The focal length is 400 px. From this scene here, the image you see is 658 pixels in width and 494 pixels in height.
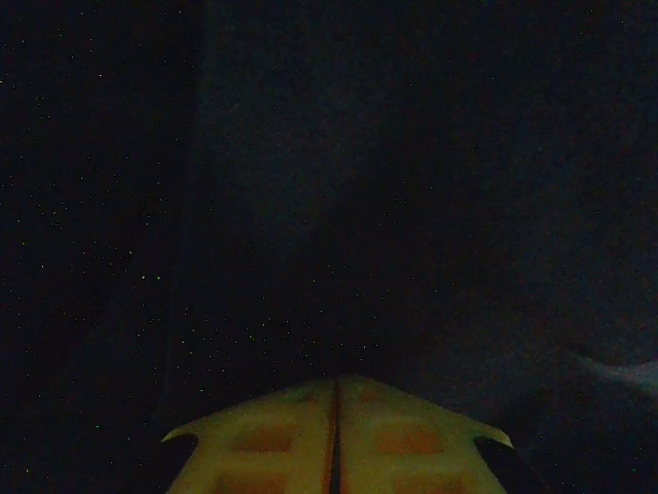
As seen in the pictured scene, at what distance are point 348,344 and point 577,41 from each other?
0.252ft

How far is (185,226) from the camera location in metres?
0.075

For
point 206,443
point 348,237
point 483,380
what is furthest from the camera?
point 483,380

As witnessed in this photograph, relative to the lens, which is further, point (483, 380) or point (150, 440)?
point (483, 380)

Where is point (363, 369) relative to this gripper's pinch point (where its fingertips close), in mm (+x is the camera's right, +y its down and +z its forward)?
(7, -5, 1)

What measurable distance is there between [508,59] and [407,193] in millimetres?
31

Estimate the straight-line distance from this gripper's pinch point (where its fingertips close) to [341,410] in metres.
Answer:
0.021

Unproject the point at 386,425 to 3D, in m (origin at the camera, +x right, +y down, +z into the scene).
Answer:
(0.010, 0.031, 0.070)

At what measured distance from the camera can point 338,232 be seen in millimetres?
82

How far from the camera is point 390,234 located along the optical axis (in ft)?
0.277

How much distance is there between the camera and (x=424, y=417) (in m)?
0.070

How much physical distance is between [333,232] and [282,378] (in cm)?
3.5

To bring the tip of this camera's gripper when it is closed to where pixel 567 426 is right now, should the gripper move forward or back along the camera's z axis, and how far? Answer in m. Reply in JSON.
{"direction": "forward", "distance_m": 0.020}

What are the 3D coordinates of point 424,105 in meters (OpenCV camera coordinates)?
(0.018, -0.027, 0.076)

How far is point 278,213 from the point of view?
0.257 ft

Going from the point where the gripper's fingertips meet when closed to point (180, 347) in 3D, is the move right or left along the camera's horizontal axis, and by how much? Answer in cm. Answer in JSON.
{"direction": "left", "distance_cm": 3.2}

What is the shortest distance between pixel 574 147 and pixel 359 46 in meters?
0.052

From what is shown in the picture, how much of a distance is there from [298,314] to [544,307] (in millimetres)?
63

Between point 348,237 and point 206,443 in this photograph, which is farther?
point 348,237

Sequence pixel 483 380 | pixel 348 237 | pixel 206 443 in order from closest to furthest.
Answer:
pixel 206 443 < pixel 348 237 < pixel 483 380

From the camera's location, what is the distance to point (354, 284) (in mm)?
86

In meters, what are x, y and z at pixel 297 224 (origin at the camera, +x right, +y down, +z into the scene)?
(-0.006, -0.004, 0.080)

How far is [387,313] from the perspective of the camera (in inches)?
3.56

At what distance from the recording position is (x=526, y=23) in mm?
73

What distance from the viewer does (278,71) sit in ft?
0.229

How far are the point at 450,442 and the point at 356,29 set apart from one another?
2.77 inches
